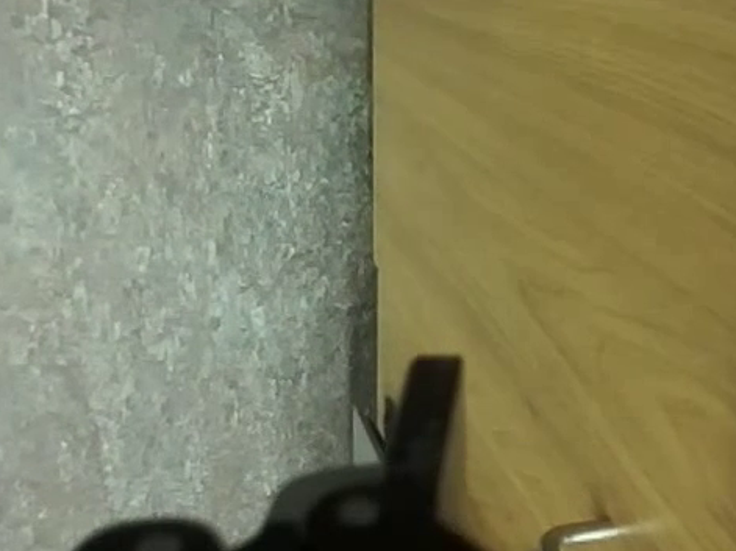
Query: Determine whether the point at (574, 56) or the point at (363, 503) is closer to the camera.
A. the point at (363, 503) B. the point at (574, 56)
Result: A.
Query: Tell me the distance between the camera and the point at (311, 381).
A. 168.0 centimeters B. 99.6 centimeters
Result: B.
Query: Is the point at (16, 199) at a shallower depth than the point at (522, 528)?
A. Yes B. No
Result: B.
